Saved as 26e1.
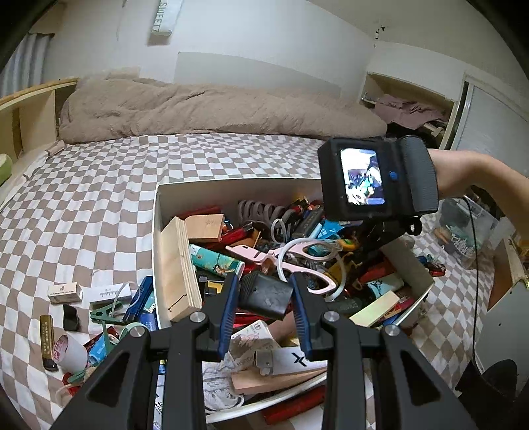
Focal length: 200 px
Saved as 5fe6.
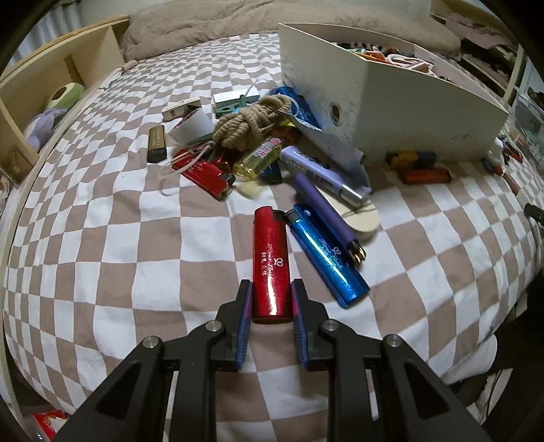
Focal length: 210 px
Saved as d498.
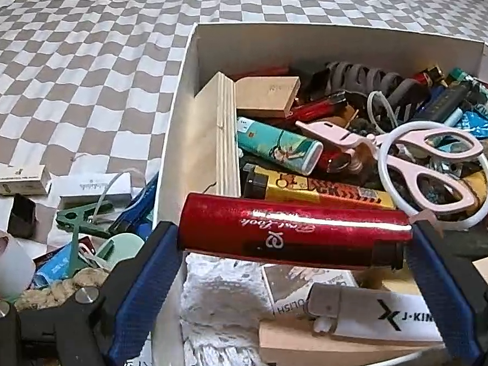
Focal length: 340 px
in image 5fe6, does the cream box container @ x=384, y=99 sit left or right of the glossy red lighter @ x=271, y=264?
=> Right.
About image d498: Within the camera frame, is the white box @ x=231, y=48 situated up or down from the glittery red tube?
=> Up.
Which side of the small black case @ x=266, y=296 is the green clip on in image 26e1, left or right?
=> Left.
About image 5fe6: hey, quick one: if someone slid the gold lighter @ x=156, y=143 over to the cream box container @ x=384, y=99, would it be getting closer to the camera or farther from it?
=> Closer.
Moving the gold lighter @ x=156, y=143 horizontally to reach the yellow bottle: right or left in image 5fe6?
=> Right.
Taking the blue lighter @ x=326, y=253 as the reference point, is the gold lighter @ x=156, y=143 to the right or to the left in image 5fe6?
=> Left.
